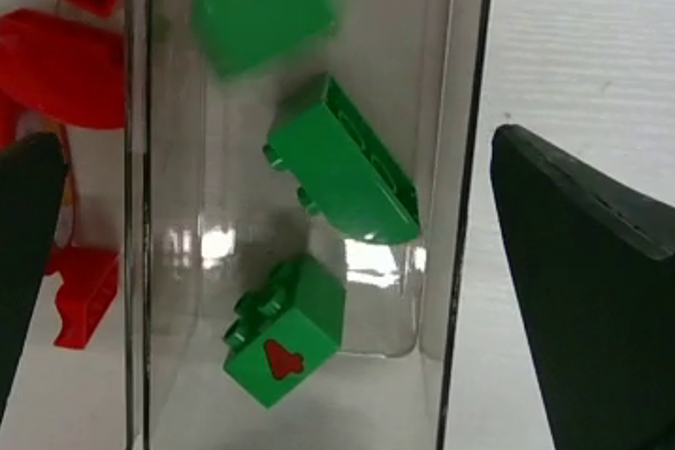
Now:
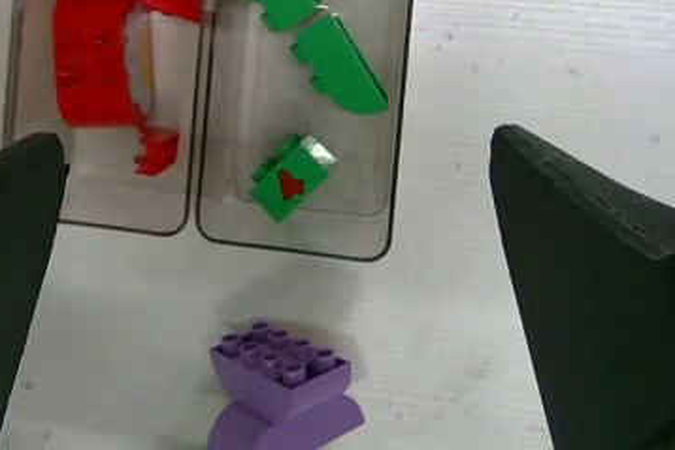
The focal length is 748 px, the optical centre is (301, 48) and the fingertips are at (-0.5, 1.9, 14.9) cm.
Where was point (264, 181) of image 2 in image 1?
[245, 354]
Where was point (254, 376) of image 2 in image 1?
out of view
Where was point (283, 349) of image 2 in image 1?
out of view
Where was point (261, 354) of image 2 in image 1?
out of view
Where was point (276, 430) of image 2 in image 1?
out of view
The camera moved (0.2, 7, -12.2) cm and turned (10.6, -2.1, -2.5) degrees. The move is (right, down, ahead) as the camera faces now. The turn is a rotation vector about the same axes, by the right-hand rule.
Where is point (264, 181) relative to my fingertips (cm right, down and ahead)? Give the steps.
Match in image 1: (245, 354)
Lens distortion: small
With the camera's turn undone = (245, 354) rotated by (-10.6, 2.1, 2.5) degrees = (250, 527)
Shift in y = 527 − 181 = 346 px
Pixels from centre = 527 − 48 = 479 px
Depth = (focal length × move down − pixels from centre × move ahead) / shift = (748 × 7 − 479 × (-12.2)) / 346 = (5236 − (-5843.8)) / 346 = 11079.8 / 346 = 32.0 cm
Right of the camera = (x − centre x) × depth / focal length = (264 − 301) × 32.0 / 748 = -1.6 cm
Down from the camera = (y − centre y) × depth / focal length = (181 − 48) × 32.0 / 748 = 5.7 cm
From the fingertips = (right, down, depth) − fingertips = (-1.6, 5.7, 32.0) − (-0.5, 1.9, 14.9) = (-1.1, 3.8, 17.1) cm
Is that point where the fingertips would close? no
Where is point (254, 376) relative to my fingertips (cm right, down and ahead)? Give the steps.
Match in image 1: out of view, so can't triangulate
Depth ≈ 30.8 cm
Right of the camera = (x − centre x) × depth / focal length = (254 − 301) × 30.8 / 748 = -1.9 cm
Down from the camera = (y − centre y) × depth / focal length = (376 − 48) × 30.8 / 748 = 13.5 cm
From the fingertips = (right, down, depth) − fingertips = (-1.9, 13.5, 30.8) − (-0.5, 1.9, 14.9) = (-1.4, 11.6, 15.9) cm
Is that point where the fingertips would close? no
